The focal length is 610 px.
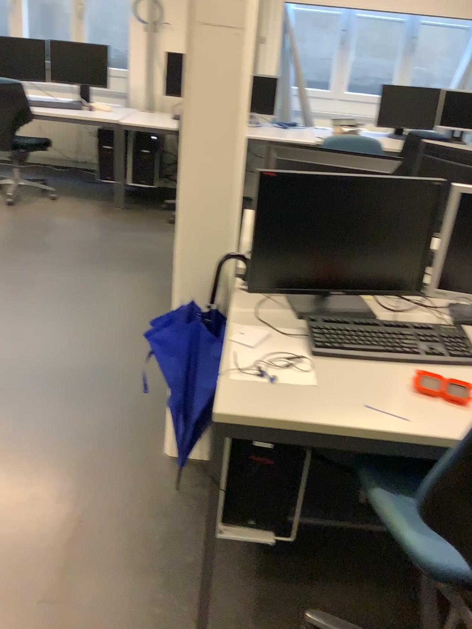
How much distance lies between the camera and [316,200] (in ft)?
5.59

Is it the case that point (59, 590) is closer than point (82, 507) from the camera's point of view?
Yes

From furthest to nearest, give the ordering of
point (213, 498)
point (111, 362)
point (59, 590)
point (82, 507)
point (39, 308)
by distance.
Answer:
1. point (39, 308)
2. point (111, 362)
3. point (82, 507)
4. point (59, 590)
5. point (213, 498)

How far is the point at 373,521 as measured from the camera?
77.7 inches

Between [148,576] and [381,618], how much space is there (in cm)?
68

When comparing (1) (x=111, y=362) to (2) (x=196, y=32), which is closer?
(2) (x=196, y=32)

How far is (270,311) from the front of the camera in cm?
180

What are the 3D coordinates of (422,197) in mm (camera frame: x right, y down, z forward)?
(549, -347, 1776)

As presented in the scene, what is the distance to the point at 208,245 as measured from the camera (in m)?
1.93

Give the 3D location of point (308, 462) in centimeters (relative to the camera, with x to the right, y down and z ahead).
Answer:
(20, 41, 169)

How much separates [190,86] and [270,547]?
143 centimetres

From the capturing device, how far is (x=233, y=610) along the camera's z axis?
1.72 metres

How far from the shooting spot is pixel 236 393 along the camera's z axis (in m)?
1.38

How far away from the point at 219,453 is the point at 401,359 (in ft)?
1.77

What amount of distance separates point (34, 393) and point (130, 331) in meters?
0.72

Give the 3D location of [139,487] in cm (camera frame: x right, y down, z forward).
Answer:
(-33, 60, 213)

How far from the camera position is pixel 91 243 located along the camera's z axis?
4357mm

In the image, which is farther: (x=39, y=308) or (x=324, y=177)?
(x=39, y=308)

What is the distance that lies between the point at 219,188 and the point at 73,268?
2.27m

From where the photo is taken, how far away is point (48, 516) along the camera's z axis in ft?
6.46

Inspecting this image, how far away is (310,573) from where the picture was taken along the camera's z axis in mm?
1853

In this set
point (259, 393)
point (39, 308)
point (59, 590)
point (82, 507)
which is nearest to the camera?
point (259, 393)

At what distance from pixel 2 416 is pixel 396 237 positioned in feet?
5.44
